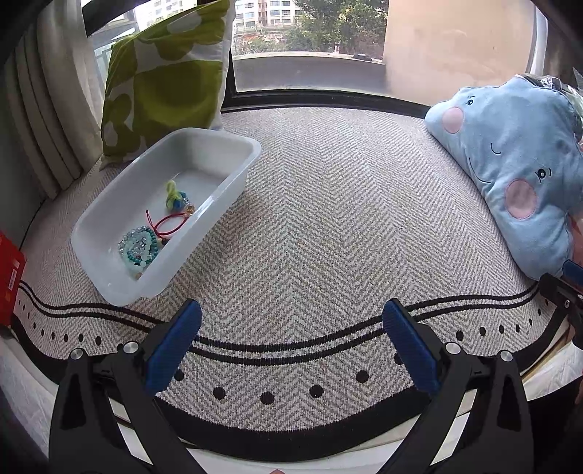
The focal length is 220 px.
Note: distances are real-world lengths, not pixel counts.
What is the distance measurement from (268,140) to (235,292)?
31.4cm

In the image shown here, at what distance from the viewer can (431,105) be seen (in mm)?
545

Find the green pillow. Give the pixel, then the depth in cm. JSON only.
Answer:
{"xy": [164, 84], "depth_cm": 31.3}

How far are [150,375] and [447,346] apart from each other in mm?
110

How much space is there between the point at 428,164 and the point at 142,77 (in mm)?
634

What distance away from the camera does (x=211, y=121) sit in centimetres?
37.6

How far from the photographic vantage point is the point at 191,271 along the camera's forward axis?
0.859ft

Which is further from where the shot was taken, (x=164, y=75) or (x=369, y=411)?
(x=164, y=75)

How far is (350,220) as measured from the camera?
30.4 centimetres

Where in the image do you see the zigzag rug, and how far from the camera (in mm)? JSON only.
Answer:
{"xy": [328, 218], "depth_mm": 306}

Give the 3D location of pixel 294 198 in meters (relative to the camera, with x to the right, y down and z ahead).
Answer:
(0.005, -0.058, 0.329)

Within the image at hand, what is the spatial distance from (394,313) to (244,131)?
18.45 inches

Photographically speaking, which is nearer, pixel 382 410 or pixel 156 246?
pixel 382 410

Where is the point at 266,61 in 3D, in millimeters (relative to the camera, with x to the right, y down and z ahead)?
(-66, -479, 468)

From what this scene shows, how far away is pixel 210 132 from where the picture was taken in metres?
0.33

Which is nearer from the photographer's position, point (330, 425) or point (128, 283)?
point (330, 425)

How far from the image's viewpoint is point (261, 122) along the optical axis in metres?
0.47

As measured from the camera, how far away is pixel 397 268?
0.856ft

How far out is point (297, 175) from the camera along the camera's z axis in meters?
0.36

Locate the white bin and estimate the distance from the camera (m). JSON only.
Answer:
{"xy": [120, 255], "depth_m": 0.271}
